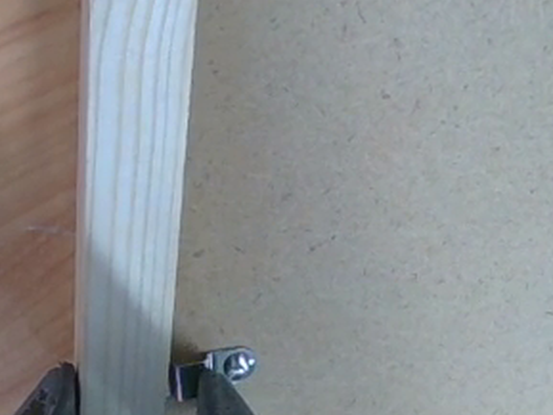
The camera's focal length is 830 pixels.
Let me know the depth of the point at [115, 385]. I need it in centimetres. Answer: 14.3 cm
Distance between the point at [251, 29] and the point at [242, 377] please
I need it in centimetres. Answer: 6.5 cm
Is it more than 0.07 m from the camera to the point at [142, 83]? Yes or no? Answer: yes
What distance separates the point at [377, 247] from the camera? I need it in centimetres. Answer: 15.6 cm
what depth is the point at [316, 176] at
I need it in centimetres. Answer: 14.7 cm
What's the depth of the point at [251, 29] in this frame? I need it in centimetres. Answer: 13.5 cm
